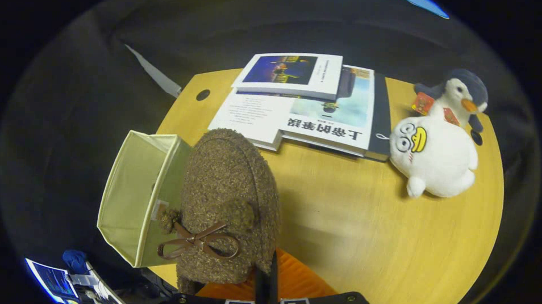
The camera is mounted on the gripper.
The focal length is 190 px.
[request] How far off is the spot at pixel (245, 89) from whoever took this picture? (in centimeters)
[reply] That's 42 centimeters.
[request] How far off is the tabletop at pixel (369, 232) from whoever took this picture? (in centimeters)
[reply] That's 28 centimeters.
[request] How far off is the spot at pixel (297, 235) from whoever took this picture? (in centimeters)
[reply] That's 32 centimeters.
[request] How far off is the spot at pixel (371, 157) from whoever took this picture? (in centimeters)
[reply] That's 34 centimeters.
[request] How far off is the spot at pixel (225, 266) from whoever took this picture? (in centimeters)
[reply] That's 8 centimeters.
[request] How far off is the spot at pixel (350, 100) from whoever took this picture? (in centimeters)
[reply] That's 34 centimeters.
